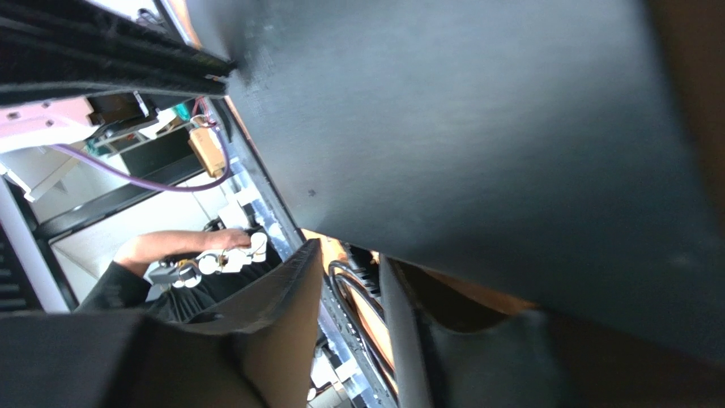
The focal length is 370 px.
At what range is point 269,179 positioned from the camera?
0.41 m

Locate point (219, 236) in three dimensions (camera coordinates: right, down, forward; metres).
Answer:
(-0.376, 0.090, 0.991)

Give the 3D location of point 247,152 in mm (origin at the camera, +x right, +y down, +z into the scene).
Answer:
(-133, -61, 440)

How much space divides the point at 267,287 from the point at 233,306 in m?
0.01

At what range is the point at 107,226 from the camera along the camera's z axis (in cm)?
374.8

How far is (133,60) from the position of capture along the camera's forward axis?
0.09 meters

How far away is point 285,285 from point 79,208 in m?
4.74

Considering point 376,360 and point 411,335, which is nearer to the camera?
point 411,335

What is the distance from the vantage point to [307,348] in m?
0.09

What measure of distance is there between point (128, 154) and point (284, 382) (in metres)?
4.81

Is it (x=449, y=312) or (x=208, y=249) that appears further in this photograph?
(x=208, y=249)

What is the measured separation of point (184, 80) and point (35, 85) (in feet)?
0.11

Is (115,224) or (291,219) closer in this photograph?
(291,219)

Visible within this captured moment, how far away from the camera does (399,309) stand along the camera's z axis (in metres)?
0.09

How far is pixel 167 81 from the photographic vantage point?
0.322ft

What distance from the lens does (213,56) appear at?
0.11 meters

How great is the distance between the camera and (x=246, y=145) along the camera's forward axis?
1.406ft
